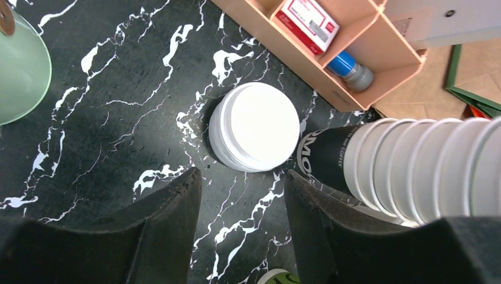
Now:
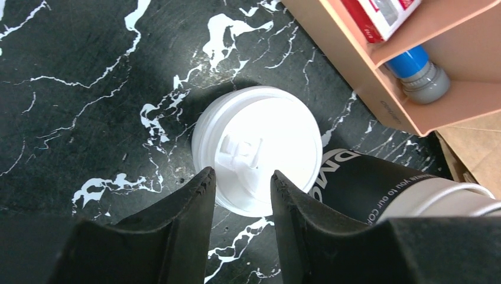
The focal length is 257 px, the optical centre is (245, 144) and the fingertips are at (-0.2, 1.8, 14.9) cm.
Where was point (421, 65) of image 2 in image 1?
[352, 66]
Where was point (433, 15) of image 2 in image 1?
[348, 33]
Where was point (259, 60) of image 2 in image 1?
[249, 76]
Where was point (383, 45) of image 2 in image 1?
[323, 55]
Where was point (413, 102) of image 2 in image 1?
[355, 91]
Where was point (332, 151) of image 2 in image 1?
[309, 133]
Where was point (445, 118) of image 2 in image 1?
[376, 95]
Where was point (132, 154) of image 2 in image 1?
[172, 149]
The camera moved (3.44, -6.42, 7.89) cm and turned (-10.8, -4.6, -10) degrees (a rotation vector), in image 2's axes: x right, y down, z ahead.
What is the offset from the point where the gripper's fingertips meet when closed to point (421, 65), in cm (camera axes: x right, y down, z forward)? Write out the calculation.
Match in image 1: (352, 66)
Lens distortion: small
With the camera's turn undone = (352, 66) rotated by (10.8, 4.6, 10) degrees = (404, 30)
Shift in y = 30 − 65 = -35 px
Pixels from centre = 30 − 144 = -114 px
Depth = (focal length × move down − pixels from centre × move ahead) / shift = (257 × (-6.42) − (-114) × 7.89) / (-35) = (-1649.94 − (-899.46)) / (-35) = -750.48 / (-35) = 21.4 cm
Right of the camera ≈ 14.9 cm
Down from the camera ≈ -6.7 cm
Offset = (right, down, depth) − fingertips = (14.9, -6.7, 21.4) − (-0.2, 1.8, 14.9) = (15.1, -8.5, 6.5) cm
Would the fingertips close on that exact spot? no
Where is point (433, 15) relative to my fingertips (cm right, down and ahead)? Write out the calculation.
Match in image 1: (348, 33)
Lens distortion: small
With the camera's turn undone = (348, 33) rotated by (10.8, 4.6, 10) degrees = (410, -11)
Shift in y = -11 − 15 = -26 px
Pixels from centre = -11 − 144 = -155 px
Depth = (focal length × move down − pixels from centre × move ahead) / shift = (257 × (-6.42) − (-155) × 7.89) / (-26) = (-1649.94 − (-1222.95)) / (-26) = -426.99 / (-26) = 16.4 cm
Right of the camera ≈ 12.2 cm
Down from the camera ≈ -8.4 cm
Offset = (right, down, depth) − fingertips = (12.2, -8.4, 16.4) − (-0.2, 1.8, 14.9) = (12.4, -10.2, 1.5) cm
Would the fingertips close on that exact spot? no
